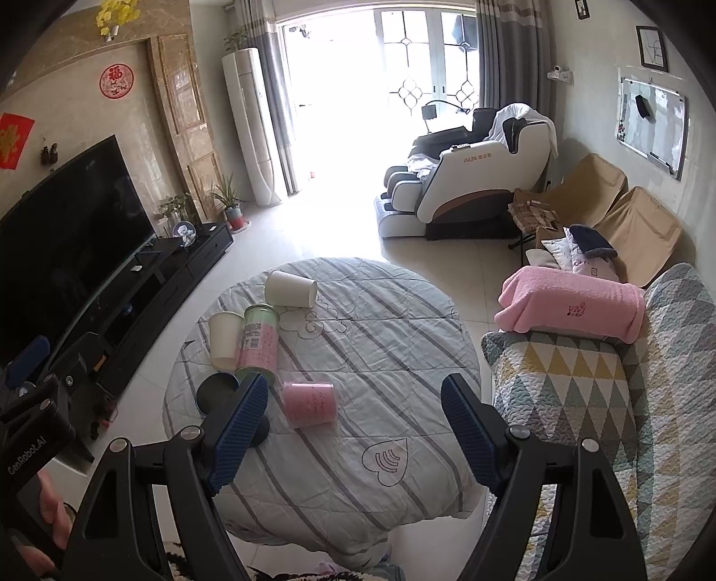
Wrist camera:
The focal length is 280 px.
Q1. From this vantage point, how far off is the spot at 550,217 in m? Reply in plain English.
A1. 1.37 meters, roughly.

Q2. Find the real distance, not the image one, between the pink towel located at 575,304 and the spot at 362,507. (in m) Reply in plain English.
A2. Close to 0.87 meters.

Q3. Compute the norm of the vector from the spot at 218,215 to the spot at 130,219. (in m) Reply in plain English.
A3. About 1.04 meters, straight-line.

Q4. In this picture, how far from the camera is the pink towel located at 575,304 in m? Reply in plain English.
A4. Roughly 0.69 meters.

Q5. In terms of depth, which comes first from the camera: the spot at 130,219 or the spot at 431,349? Reply in plain English.
A5. I'd say the spot at 431,349.

